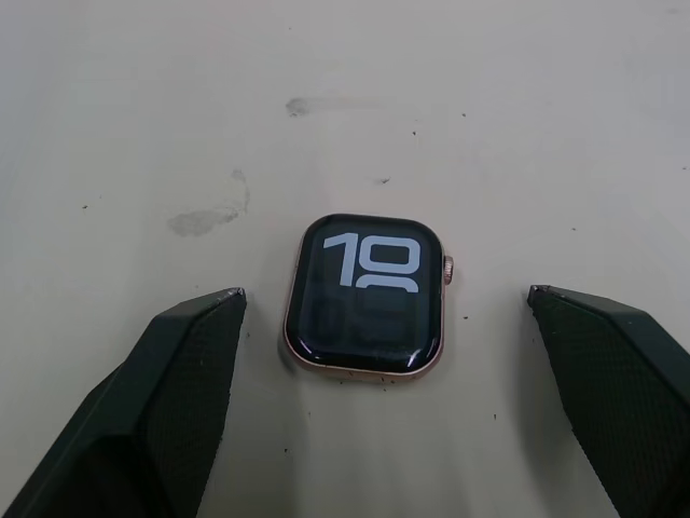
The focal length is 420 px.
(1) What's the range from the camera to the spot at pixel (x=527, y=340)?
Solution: approx. 10.0 cm
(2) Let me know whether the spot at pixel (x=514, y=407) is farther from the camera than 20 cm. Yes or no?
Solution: no
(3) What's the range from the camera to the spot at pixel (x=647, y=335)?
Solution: approx. 6.8 cm
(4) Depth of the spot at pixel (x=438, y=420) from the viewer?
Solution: approx. 9.1 cm
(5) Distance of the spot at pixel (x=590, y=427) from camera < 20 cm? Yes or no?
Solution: yes
